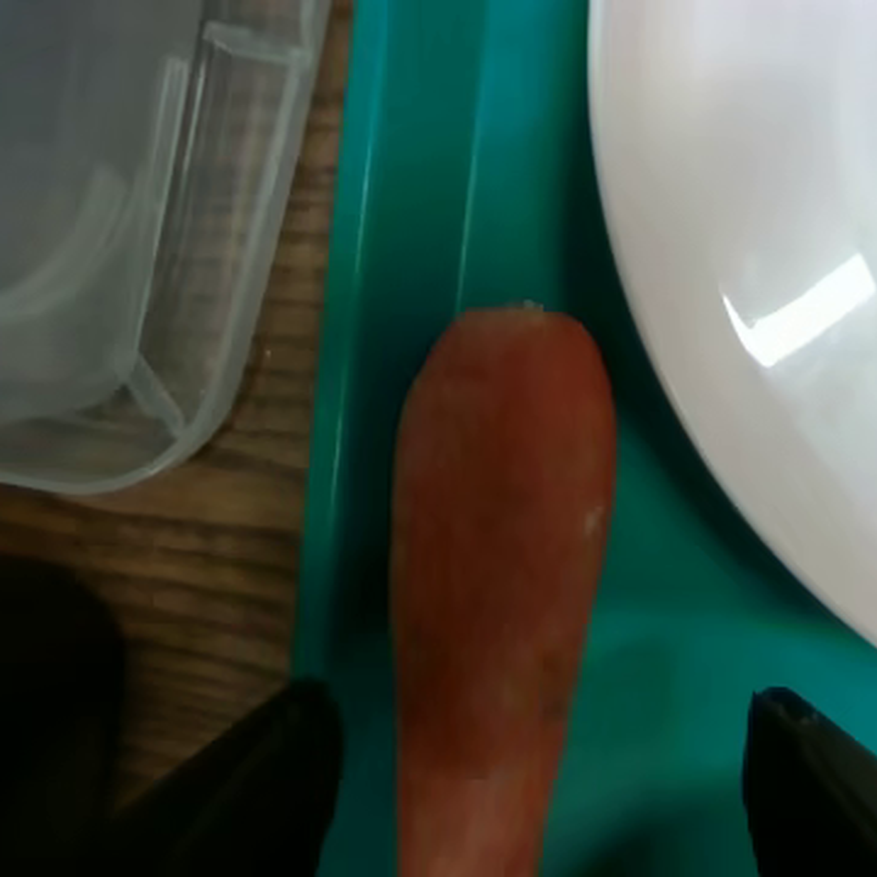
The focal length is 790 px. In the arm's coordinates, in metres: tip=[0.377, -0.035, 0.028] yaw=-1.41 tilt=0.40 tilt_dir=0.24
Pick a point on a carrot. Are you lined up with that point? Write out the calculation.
Carrot: pixel (503, 490)
Where the gripper would land: (540, 696)
Offset right in the image ≈ -0.005 m
Offset up in the image ≈ 0.028 m
Image right, in the arm's axes = (cos(yaw), sin(yaw)) = (cos(-1.41), sin(-1.41)) = (0.160, -0.987)
Image up, in the arm's axes = (-sin(yaw), cos(yaw)) = (0.987, 0.160)
Move = offset right × image right + offset up × image up = -0.005 × (0.160, -0.987) + 0.028 × (0.987, 0.160) = (0.027, 0.009) m
Goal = tip + move = (0.377, -0.035) + (0.027, 0.009) = (0.404, -0.026) m
Distance to move = √(0.027² + 0.009²) = 0.028 m
Lined up (within 0.02 m)? 0.028 ≥ 0.02, so no
